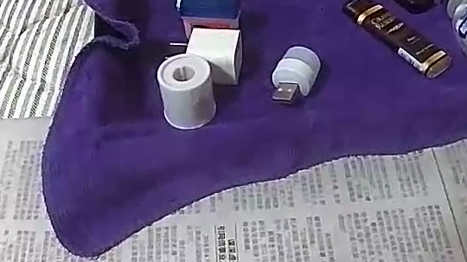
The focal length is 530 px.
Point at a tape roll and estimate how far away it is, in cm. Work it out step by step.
Position in the image: (184, 75)
Endpoints: (161, 94), (212, 88)
Size in pixels = √((212 - 161)² + (94 - 88)²) = 51 px
True size ≈ 2.8 cm
Distance = focal length · true size / size in pixels = 530 · 2.8 / 51 = 29.1 cm
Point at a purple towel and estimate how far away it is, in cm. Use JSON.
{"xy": [118, 169], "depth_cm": 23.8}
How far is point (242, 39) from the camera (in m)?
0.314
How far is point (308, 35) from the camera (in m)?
0.343
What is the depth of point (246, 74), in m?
0.319
